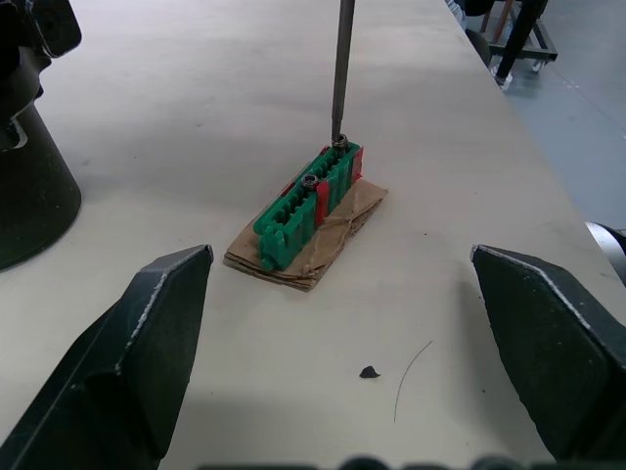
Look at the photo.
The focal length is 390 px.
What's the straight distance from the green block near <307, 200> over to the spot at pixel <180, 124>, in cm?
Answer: Around 8.5 cm, point to point.
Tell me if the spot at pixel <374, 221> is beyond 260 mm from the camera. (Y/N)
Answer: N
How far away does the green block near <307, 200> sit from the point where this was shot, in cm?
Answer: Looks like 10.6 cm.
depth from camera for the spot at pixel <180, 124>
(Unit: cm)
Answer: I'd say 16.0 cm.
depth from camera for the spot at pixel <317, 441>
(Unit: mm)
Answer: 80 mm.
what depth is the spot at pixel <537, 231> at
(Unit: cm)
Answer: The camera is 12.0 cm from the spot at pixel <537, 231>.
